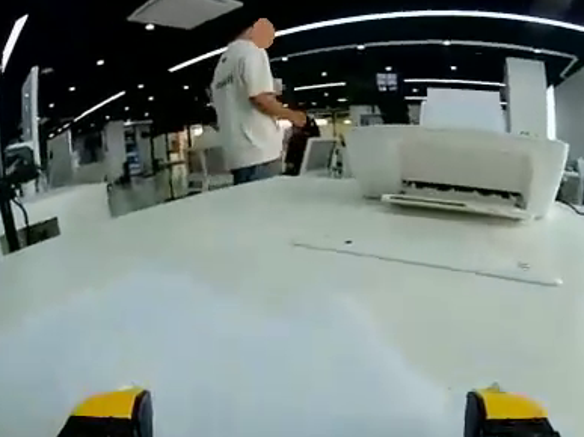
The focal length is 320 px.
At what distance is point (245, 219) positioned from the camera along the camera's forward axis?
50.8cm

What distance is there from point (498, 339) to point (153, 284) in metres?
0.282

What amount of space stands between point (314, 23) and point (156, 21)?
80.74 inches

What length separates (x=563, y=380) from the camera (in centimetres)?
10.8

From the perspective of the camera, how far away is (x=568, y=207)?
22.34 inches

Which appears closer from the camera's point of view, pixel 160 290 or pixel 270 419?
pixel 270 419

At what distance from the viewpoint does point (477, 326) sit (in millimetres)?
177

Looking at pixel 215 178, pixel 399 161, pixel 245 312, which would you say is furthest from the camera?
pixel 215 178

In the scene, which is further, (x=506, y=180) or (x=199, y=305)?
(x=506, y=180)

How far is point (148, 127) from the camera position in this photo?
491.6cm

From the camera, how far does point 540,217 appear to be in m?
0.449

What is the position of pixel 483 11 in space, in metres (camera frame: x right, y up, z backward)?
(2.197, 2.563, -2.676)

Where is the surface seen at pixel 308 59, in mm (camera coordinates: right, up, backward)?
(272, 2946, -5348)

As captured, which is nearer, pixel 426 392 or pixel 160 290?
pixel 426 392

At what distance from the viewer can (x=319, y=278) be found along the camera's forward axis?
0.890 feet

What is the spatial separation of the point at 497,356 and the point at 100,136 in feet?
19.727

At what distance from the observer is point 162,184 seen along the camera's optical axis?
193.43 inches

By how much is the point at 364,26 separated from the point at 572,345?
5.116 metres

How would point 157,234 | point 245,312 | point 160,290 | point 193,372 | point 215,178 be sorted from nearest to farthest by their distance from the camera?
1. point 193,372
2. point 245,312
3. point 160,290
4. point 157,234
5. point 215,178

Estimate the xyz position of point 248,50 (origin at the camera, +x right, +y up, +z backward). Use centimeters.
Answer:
(-22.8, 86.3, -145.6)

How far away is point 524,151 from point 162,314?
21.99 inches

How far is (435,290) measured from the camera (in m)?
0.234

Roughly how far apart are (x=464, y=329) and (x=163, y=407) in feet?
0.601
